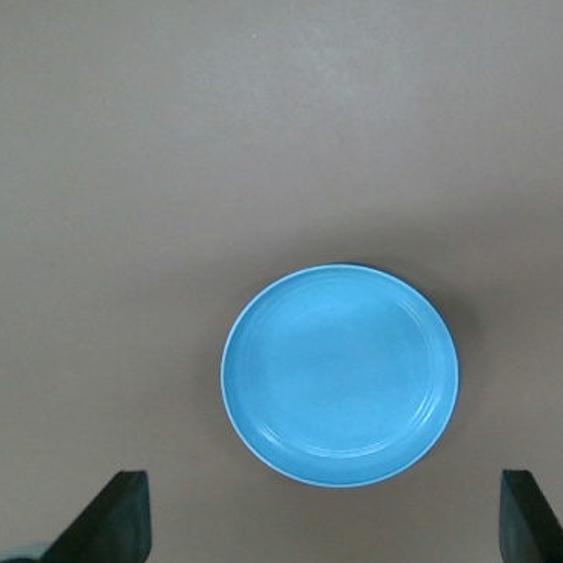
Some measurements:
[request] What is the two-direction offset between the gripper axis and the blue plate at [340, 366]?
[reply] left by 11 millimetres; down by 62 millimetres
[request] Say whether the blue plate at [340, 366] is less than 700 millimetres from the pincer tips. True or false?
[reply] true
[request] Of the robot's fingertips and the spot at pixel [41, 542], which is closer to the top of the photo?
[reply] the robot's fingertips
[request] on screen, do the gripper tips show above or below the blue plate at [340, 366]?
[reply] below
